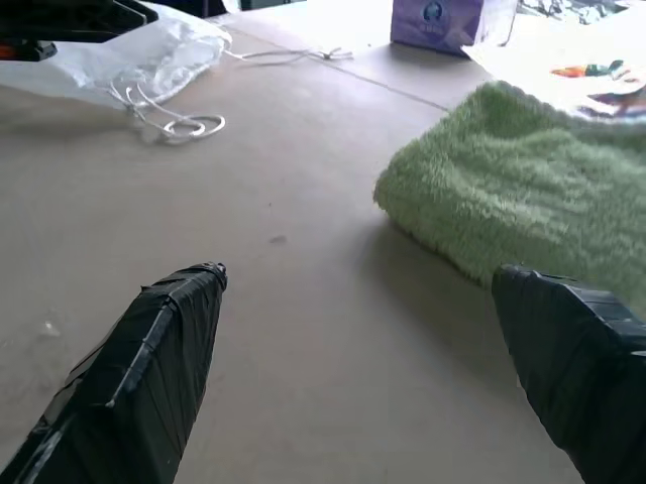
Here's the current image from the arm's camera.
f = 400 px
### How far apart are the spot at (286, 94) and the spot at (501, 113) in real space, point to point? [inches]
8.6 inches

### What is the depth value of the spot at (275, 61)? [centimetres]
47.3 centimetres

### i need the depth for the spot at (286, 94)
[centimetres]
39.2 centimetres

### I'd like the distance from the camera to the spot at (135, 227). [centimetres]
23.8 centimetres

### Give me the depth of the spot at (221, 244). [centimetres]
22.4 centimetres

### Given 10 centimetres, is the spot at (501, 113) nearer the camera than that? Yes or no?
no

